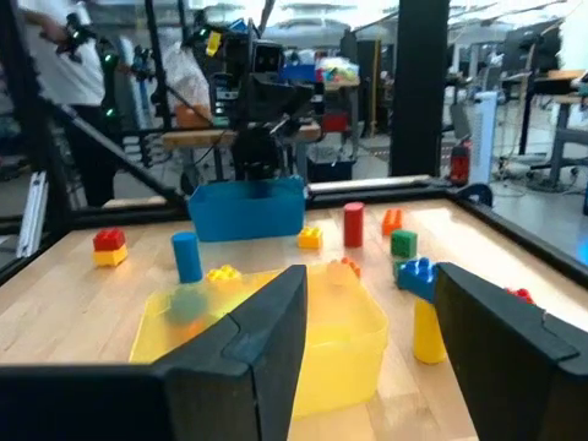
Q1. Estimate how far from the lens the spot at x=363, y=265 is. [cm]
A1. It's 51.3 centimetres away.

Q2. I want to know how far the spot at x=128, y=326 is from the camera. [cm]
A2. It's roughly 44.9 centimetres from the lens.

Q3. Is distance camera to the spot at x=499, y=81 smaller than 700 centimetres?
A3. yes

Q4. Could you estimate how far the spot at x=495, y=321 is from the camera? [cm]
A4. 7.0 centimetres or so.

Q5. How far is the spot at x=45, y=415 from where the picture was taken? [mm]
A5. The spot at x=45, y=415 sits about 39 millimetres away.

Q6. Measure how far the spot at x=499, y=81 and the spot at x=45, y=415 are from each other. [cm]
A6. My estimate is 401.7 centimetres.

